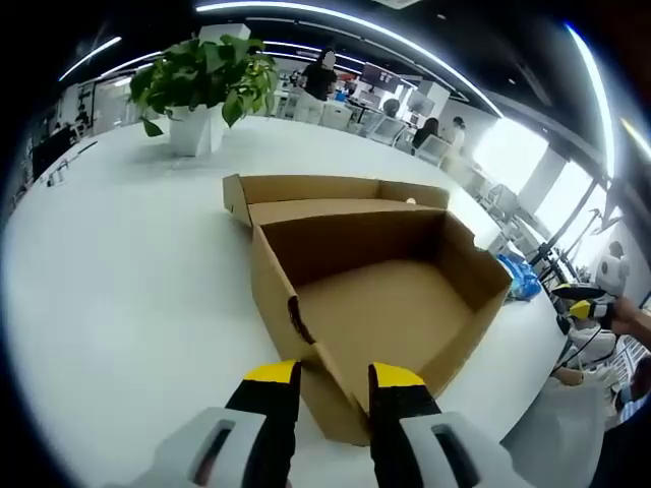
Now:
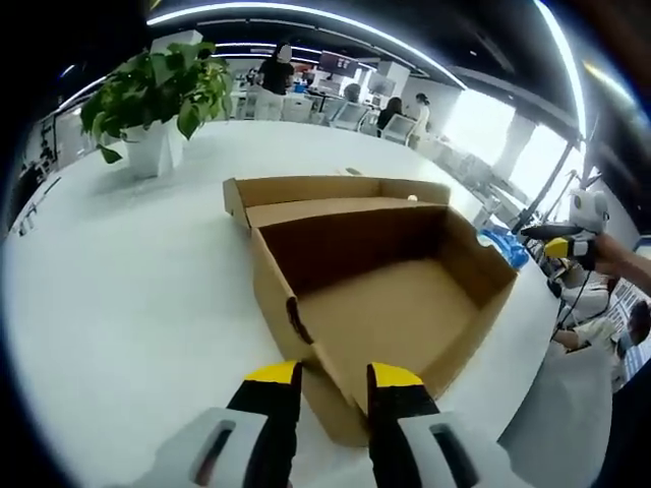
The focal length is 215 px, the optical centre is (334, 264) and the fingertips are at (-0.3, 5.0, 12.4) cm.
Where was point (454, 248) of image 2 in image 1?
[451, 254]
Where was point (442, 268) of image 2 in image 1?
[440, 273]
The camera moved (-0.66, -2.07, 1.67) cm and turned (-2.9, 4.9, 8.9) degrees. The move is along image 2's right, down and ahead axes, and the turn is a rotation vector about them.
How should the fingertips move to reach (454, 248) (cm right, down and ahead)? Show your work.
Match in image 1: (451, 254)
Lens distortion: too large to triangulate
Depth by eye ≈ 28.5 cm
Right of the camera ≈ 17.8 cm
Down from the camera ≈ -2.4 cm
From the fingertips = (right, down, depth) − fingertips = (17.8, -2.4, 28.5) − (-0.3, 5.0, 12.4) = (18.1, -7.4, 16.1) cm
Between the fingers? no
